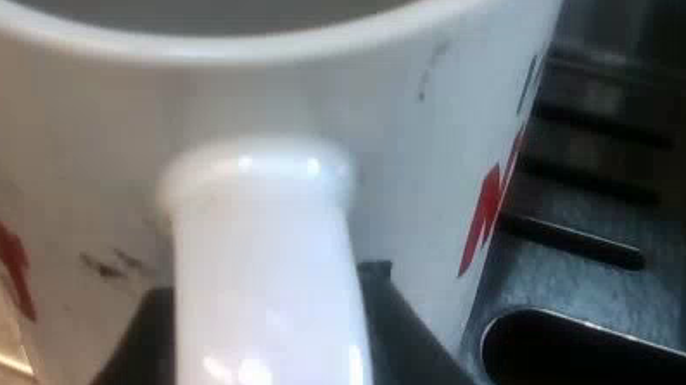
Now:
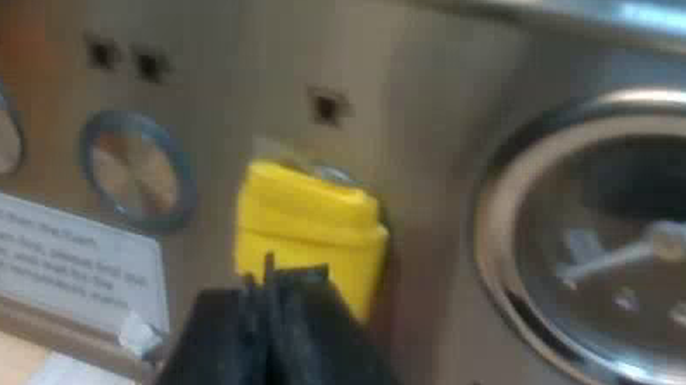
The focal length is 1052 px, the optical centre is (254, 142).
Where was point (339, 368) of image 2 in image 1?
on the gripper
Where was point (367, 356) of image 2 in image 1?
on the gripper
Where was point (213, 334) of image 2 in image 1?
on the gripper
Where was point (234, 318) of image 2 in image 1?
on the gripper
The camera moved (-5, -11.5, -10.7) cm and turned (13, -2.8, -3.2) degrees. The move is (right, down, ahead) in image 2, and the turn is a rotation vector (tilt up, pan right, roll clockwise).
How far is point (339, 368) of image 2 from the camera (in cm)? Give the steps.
In image 1: it moves with the camera, so can't triangulate
Depth ≈ 9.3 cm
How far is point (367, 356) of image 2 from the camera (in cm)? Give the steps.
In image 1: it moves with the camera, so can't triangulate
Depth ≈ 9.6 cm
